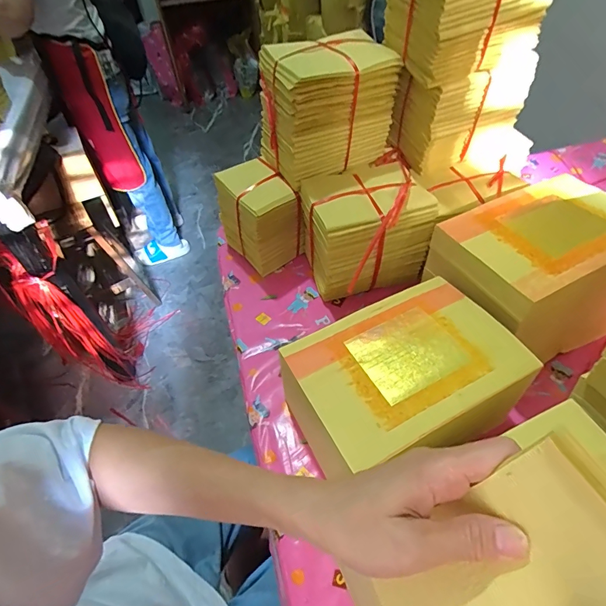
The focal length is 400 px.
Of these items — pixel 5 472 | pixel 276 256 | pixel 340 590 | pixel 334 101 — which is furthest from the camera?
pixel 276 256

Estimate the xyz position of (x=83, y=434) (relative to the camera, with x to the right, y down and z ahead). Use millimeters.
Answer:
(-175, 104, 317)

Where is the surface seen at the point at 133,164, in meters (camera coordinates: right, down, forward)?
(-0.683, -0.559, 1.604)

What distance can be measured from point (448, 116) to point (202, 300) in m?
1.266

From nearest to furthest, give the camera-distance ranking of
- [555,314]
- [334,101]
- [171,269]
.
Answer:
[555,314]
[334,101]
[171,269]

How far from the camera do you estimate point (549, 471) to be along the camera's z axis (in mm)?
188

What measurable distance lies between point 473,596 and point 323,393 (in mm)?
224

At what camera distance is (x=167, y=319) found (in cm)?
159.1

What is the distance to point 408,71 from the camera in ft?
1.787

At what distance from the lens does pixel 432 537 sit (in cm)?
20.1

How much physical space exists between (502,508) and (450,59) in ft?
1.636

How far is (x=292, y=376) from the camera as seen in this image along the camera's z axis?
42.8 cm

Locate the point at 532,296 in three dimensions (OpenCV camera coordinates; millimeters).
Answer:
(244, -7, 424)

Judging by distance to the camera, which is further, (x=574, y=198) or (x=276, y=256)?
(x=276, y=256)

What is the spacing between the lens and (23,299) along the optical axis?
1.113 meters

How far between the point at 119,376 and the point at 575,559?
1.449 metres

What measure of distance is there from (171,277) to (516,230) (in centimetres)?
150.2

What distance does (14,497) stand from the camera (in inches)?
10.10

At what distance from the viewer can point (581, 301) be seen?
460mm

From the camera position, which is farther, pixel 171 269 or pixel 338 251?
pixel 171 269

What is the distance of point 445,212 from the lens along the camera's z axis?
1.858ft

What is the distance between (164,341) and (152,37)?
6.216 feet
